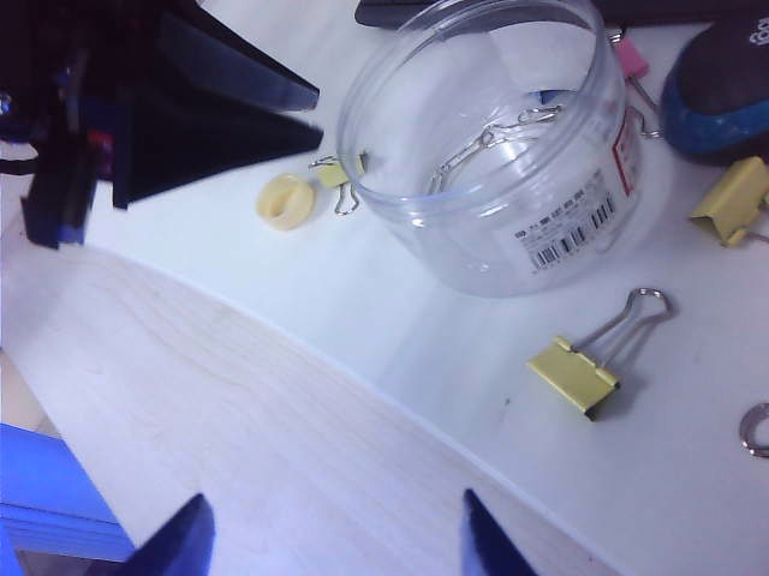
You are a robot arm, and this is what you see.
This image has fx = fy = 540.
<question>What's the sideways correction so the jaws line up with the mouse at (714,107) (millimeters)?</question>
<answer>Right: 109 mm</answer>
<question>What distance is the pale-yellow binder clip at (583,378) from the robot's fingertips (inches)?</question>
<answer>Around 4.2 in</answer>
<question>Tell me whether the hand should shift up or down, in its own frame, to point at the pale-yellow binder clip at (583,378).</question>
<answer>Down</answer>
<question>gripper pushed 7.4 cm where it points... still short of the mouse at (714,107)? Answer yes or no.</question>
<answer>Yes</answer>
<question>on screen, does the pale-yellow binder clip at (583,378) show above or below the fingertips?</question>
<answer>Above</answer>
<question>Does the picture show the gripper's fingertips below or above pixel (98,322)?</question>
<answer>Below</answer>
